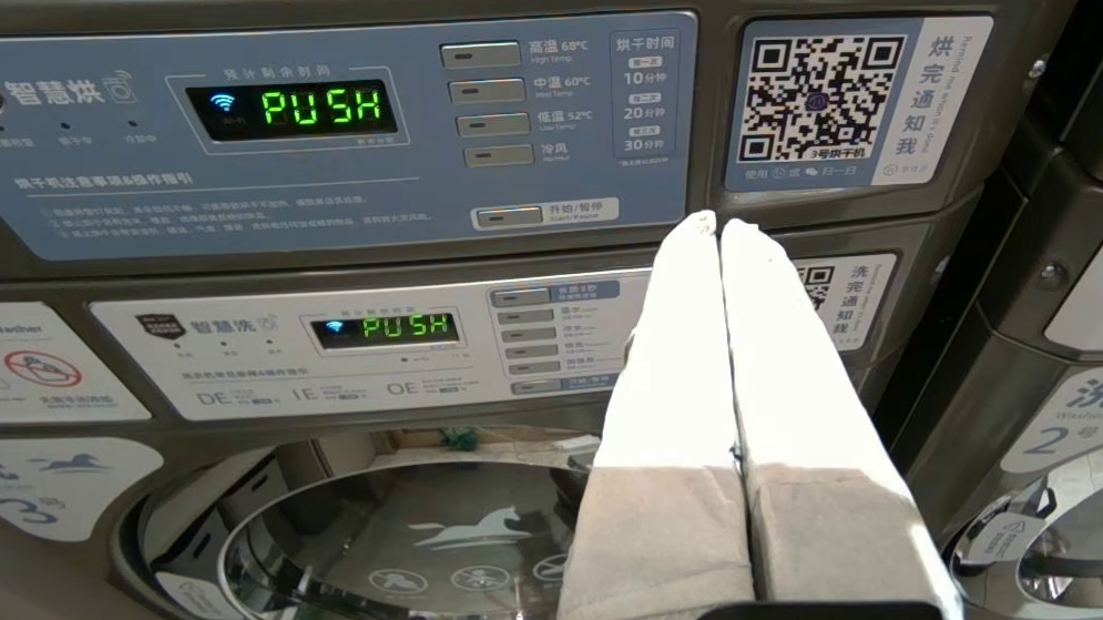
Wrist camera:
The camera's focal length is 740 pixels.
[INFO] true width of the QR code sticker @ (x=820, y=75): 0.062 meters
[INFO] the QR code sticker @ (x=820, y=75) camera range: 0.294 meters
